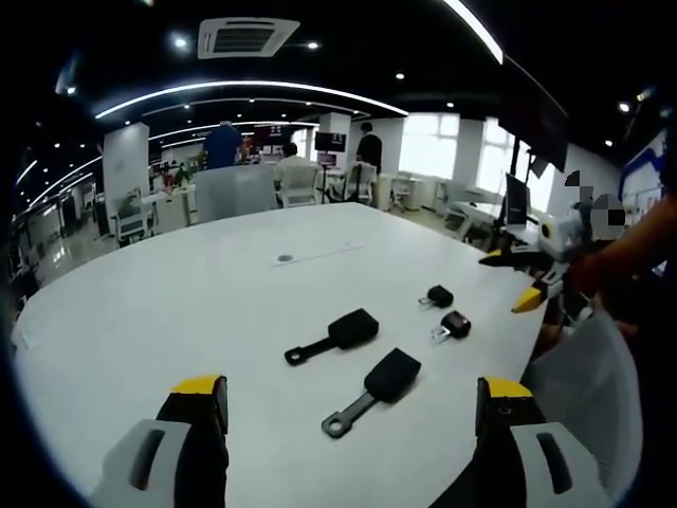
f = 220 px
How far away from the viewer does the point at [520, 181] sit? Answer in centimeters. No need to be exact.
76
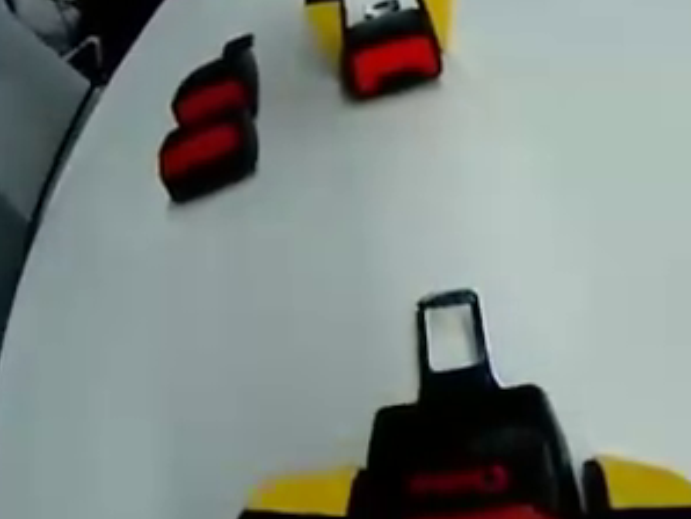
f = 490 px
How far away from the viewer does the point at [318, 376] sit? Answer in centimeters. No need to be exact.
16
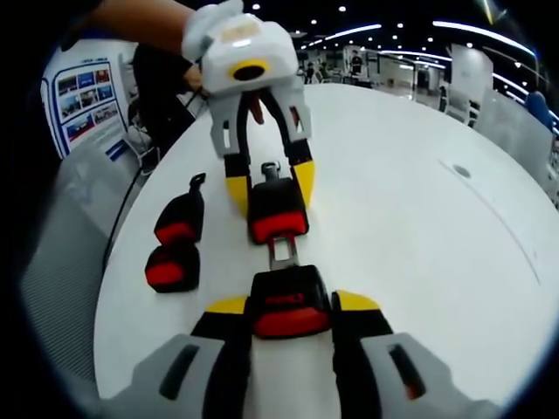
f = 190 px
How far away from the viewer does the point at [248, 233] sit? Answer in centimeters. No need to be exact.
18
